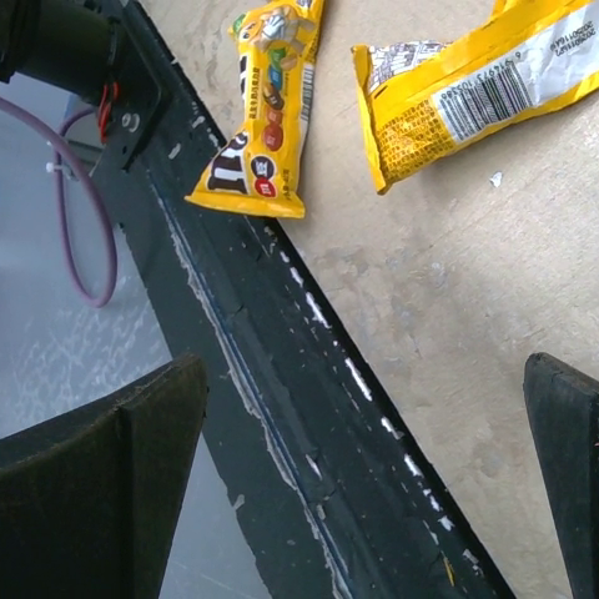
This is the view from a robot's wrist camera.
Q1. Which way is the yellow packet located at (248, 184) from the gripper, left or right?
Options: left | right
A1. left

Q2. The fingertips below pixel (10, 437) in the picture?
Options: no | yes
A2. no

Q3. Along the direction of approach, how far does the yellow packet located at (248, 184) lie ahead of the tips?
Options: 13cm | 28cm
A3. 13cm

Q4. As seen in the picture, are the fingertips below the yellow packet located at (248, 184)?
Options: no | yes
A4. yes

